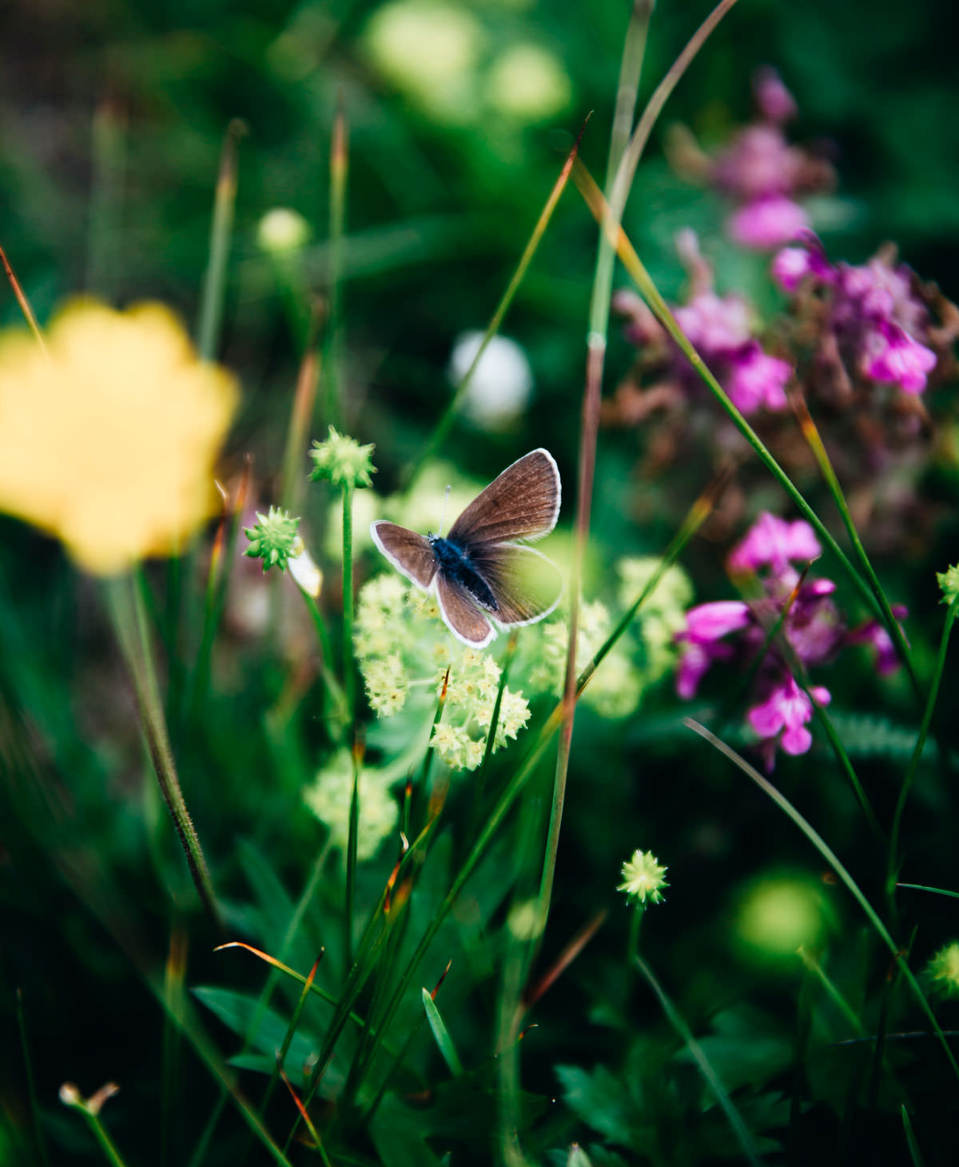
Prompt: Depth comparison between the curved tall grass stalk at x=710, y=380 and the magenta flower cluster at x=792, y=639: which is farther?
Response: the magenta flower cluster

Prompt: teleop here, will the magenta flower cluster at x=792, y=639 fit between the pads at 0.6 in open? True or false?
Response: false

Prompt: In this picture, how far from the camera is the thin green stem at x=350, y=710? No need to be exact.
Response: 5 in

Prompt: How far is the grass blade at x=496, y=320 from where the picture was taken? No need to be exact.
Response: 5 in

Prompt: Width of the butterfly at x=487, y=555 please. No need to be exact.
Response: 1 in

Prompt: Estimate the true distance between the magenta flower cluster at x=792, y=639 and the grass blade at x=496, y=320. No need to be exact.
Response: 2 in

